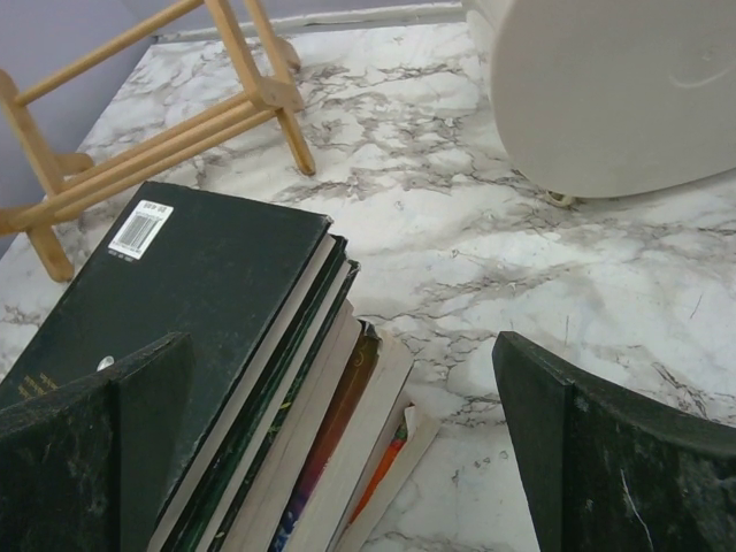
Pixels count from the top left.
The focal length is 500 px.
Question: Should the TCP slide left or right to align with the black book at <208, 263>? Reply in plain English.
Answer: Left, I think.

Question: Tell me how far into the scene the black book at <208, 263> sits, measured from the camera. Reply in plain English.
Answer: Approximately 21.7 cm.

